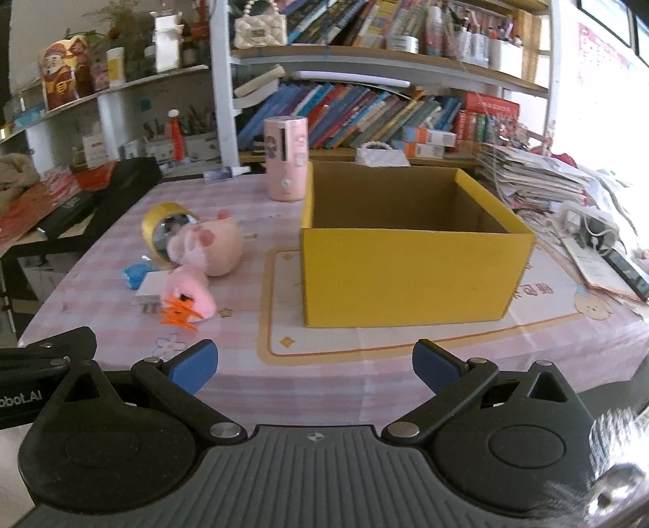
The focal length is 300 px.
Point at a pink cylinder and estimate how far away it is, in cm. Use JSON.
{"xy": [284, 133], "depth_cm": 51.0}
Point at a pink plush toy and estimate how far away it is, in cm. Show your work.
Position in the image: (210, 244)
Opposite edges: (196, 224), (218, 276)
Size in the image = √((218 − 196)² + (276 − 224)²) = 56 px
True size ≈ 7.1 cm
Distance from the camera = focal length × true size / size in the image = 300 × 7.1 / 56 = 38.0 cm
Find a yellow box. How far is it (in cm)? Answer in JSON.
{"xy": [402, 246], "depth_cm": 25.7}
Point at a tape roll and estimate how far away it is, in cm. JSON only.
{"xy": [163, 220], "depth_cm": 36.9}
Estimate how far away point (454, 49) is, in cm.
56.7
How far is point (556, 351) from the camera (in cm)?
27.6
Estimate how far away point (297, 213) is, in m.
0.546
